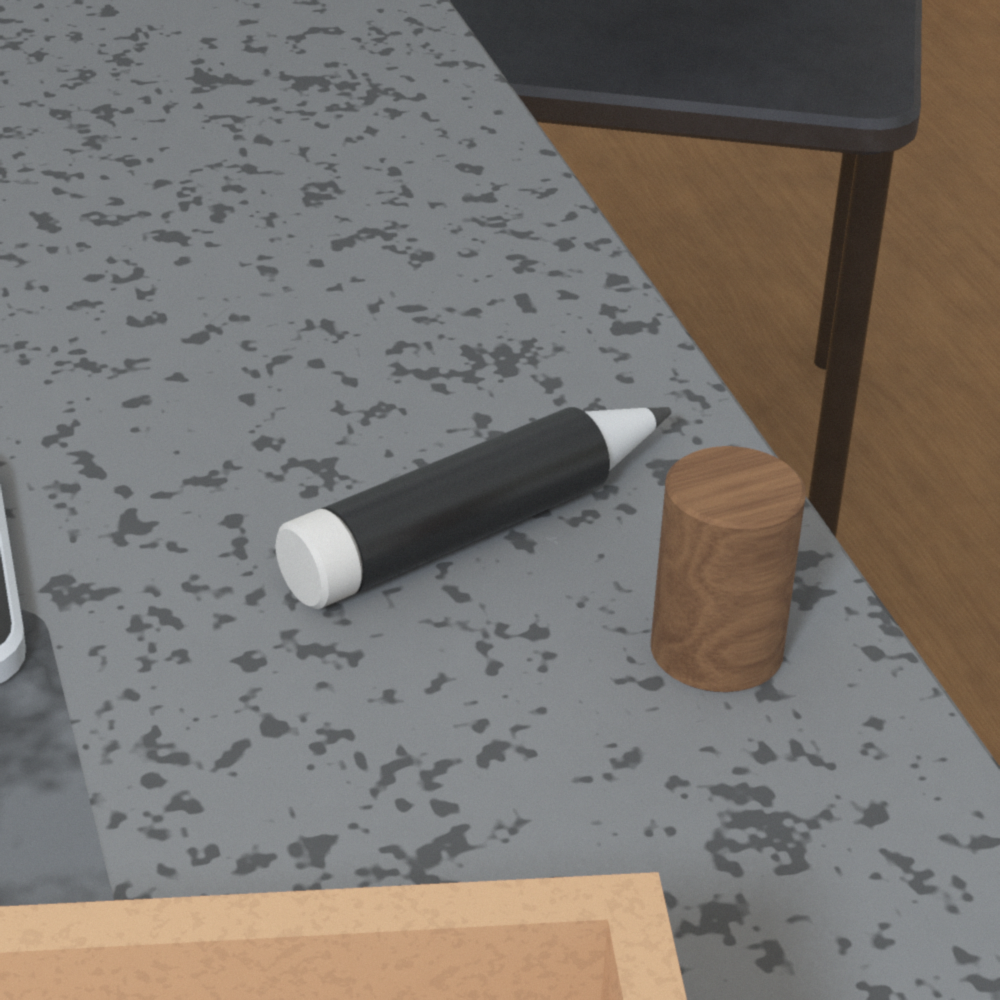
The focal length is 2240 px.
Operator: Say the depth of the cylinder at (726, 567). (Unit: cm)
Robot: 41.0 centimeters.
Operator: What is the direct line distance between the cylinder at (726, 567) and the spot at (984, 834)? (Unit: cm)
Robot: 6.6 centimeters.
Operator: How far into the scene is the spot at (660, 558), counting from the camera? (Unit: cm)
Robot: 42.3 centimeters.
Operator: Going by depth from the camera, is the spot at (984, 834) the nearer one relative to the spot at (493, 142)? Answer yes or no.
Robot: Yes.
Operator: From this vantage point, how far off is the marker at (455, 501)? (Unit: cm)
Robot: 45.0 centimeters.
